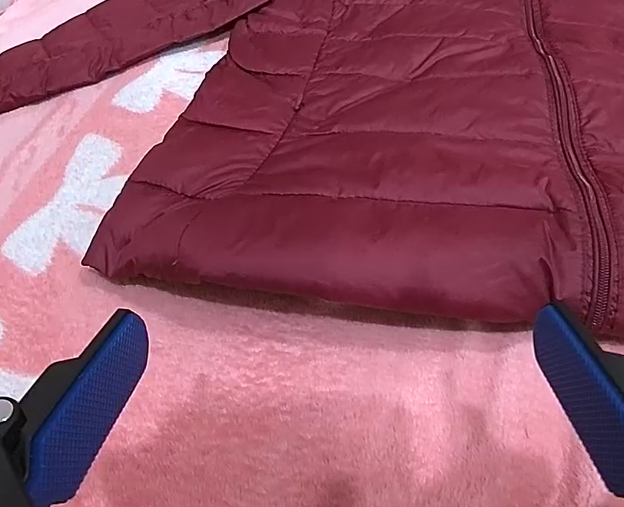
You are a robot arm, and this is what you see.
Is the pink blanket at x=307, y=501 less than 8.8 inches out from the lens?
yes

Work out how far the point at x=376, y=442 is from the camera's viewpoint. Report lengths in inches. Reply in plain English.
6.7 inches, roughly.

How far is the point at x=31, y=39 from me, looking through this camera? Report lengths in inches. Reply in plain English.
Approximately 15.7 inches.

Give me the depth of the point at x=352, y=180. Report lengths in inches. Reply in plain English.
It's about 8.6 inches away.

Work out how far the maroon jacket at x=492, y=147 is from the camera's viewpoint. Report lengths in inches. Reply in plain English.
It's roughly 8.9 inches from the lens.

